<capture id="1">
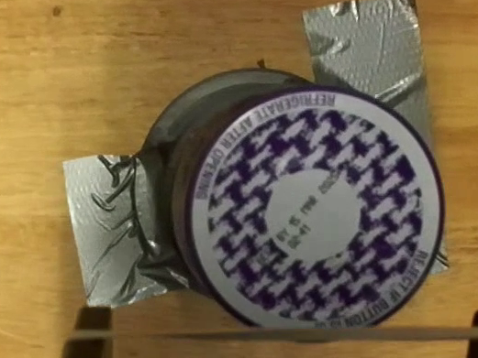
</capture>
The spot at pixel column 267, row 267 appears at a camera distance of 17.4 centimeters.
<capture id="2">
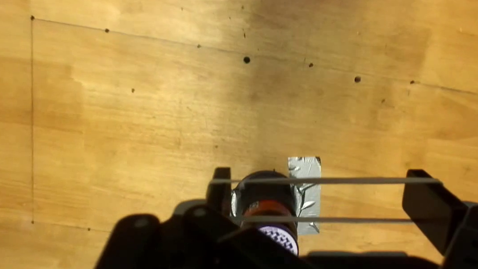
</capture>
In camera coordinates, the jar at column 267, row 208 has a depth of 40.2 centimeters.
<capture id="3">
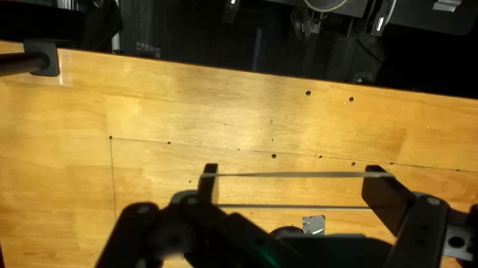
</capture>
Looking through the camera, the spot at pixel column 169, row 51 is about 122.8 centimeters away.
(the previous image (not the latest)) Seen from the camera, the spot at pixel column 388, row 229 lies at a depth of 50.5 centimeters.
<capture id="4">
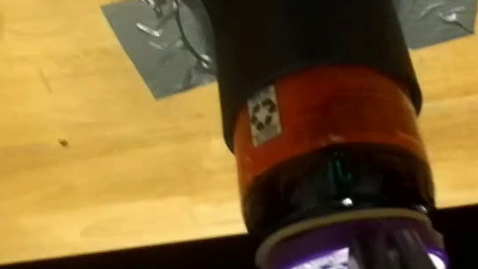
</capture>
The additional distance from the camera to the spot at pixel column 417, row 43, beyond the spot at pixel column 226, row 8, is 7.3 centimeters.
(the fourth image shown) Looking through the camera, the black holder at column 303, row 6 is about 23.5 centimeters away.
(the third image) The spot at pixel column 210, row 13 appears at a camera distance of 118.3 centimeters.
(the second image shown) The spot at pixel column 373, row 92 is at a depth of 46.1 centimeters.
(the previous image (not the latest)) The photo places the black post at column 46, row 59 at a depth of 42.5 centimeters.
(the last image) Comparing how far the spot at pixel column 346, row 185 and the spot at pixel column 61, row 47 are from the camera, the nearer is the spot at pixel column 346, row 185.
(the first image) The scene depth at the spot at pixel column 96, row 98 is 30.0 centimeters.
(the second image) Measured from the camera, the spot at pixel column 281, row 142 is 48.4 centimeters away.
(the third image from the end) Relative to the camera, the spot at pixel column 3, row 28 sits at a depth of 47.1 centimeters.
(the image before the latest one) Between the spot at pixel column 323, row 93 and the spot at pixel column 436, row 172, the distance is 30.1 centimeters.
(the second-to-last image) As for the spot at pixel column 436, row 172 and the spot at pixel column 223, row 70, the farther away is the spot at pixel column 436, row 172.
